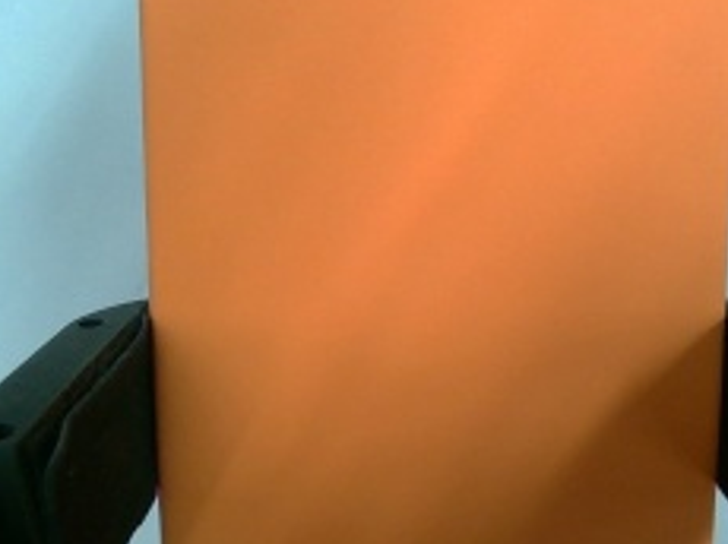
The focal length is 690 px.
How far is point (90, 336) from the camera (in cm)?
8.0
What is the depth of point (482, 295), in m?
0.082
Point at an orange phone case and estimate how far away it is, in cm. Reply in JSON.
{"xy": [441, 128], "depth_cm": 8.0}
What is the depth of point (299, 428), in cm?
8.3
